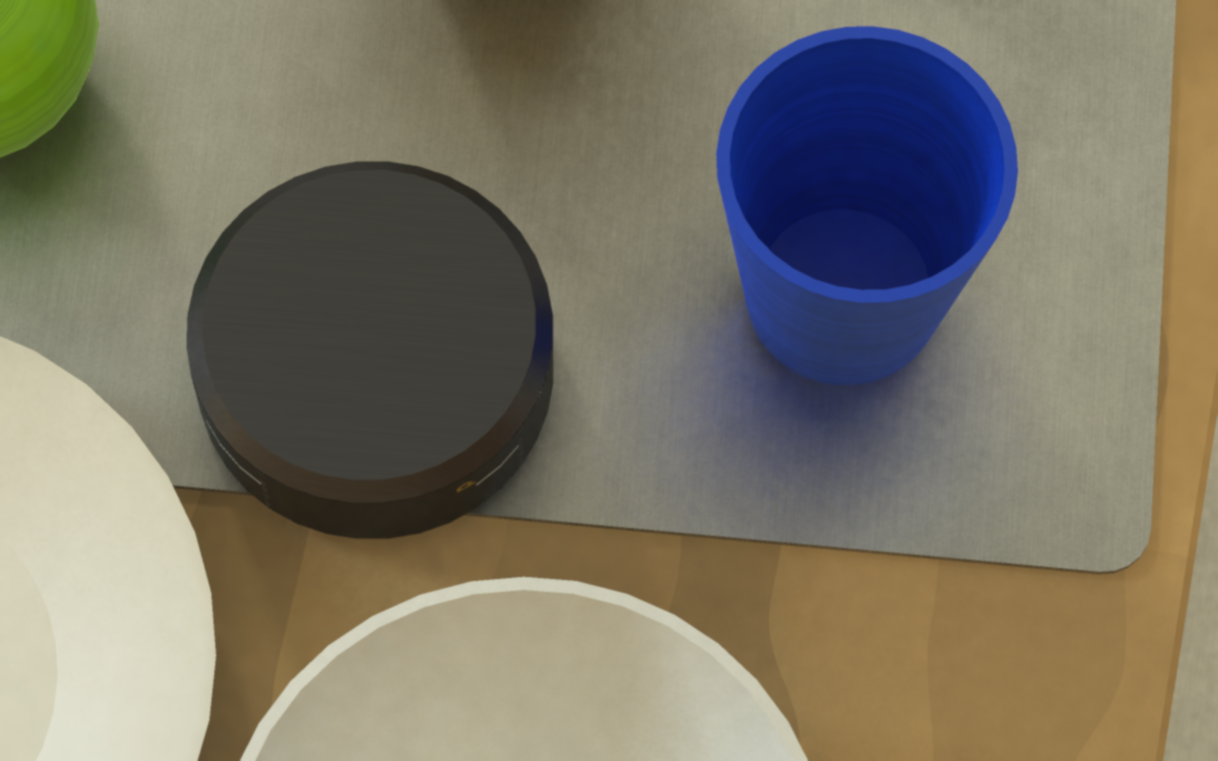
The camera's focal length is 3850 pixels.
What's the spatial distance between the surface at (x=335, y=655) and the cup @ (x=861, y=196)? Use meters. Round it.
0.17 meters

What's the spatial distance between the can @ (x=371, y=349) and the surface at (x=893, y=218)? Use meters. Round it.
0.13 meters

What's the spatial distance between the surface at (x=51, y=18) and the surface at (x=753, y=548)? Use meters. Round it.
0.21 meters

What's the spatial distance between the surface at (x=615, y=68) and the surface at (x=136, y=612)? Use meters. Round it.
0.18 meters

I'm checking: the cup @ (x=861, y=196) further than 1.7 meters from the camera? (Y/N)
N

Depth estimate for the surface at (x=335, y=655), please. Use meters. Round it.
0.86 meters

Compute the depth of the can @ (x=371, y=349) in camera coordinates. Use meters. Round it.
0.88 meters

